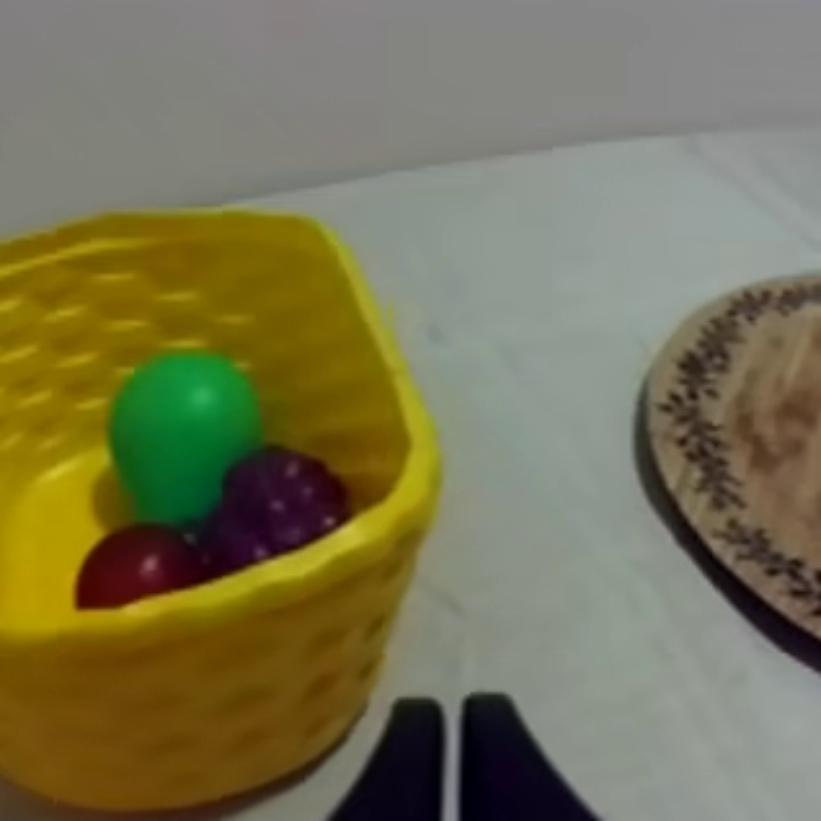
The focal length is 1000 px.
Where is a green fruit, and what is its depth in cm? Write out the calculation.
Pixel: (184, 414)
Edge pixels: (111, 449), (259, 428)
Size in pixels = √((259 − 111)² + (449 − 428)²) = 149 px
Physical size ≈ 5.8 cm
Depth = focal length × physical size ÷ size in pixels = 1000 × 5.8 ÷ 149 = 38.9 cm
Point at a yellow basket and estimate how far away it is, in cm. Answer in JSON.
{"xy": [148, 706], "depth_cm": 23.7}
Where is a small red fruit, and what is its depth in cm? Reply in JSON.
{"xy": [143, 564], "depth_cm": 32.0}
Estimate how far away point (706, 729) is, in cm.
30.7
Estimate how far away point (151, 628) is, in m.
0.216
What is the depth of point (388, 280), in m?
0.545
